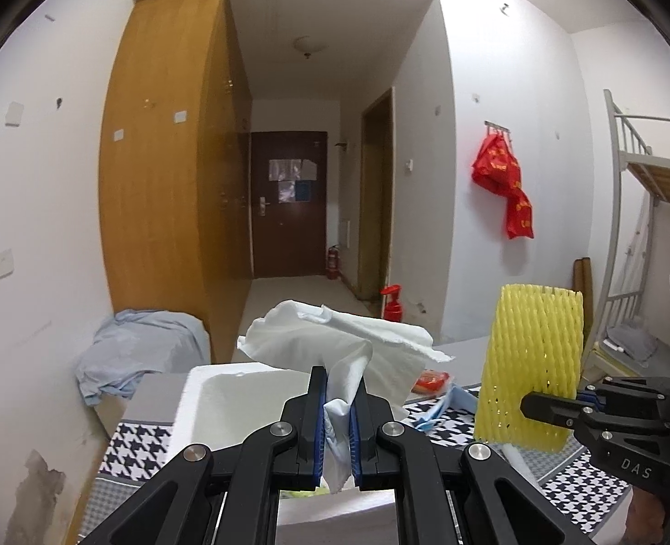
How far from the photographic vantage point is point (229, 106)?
1.78 meters

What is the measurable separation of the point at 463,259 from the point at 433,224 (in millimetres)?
282

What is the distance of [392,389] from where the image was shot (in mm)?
137

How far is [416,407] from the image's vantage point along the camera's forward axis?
413 millimetres

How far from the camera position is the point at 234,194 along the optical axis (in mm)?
2417

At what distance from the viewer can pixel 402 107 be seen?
179.3 centimetres

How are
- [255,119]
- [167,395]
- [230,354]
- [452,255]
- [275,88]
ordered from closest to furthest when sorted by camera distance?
[167,395]
[452,255]
[230,354]
[275,88]
[255,119]

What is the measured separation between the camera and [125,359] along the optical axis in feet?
2.90

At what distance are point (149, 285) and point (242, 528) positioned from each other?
1517 millimetres

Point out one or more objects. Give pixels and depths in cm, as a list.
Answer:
- crumpled white tissue [333, 335]: 12.2 cm

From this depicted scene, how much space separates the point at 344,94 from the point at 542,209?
2.92m

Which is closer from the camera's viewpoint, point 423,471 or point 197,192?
point 423,471

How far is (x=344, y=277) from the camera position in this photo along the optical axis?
367.5cm

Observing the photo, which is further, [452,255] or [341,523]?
[452,255]

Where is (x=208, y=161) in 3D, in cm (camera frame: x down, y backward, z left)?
(-63.2, -136.8, 69.4)

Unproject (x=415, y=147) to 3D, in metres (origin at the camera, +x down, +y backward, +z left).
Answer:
(-0.843, -1.692, -0.529)

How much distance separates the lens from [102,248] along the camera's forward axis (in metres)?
1.11

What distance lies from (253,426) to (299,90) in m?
3.86
